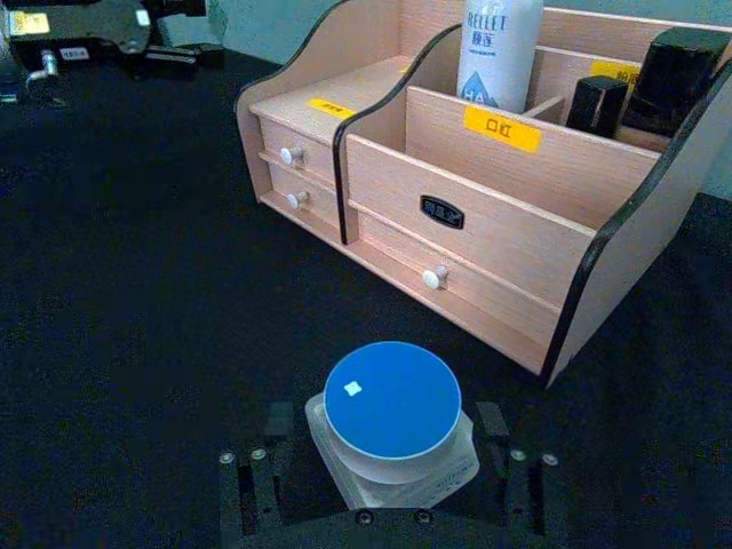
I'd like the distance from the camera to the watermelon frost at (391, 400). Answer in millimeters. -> 179 millimeters
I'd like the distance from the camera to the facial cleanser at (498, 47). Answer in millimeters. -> 254 millimeters
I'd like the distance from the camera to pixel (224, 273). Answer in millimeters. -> 322 millimeters
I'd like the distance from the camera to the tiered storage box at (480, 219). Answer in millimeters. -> 229 millimeters
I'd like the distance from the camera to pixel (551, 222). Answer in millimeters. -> 200 millimeters
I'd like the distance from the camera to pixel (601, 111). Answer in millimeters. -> 237 millimeters
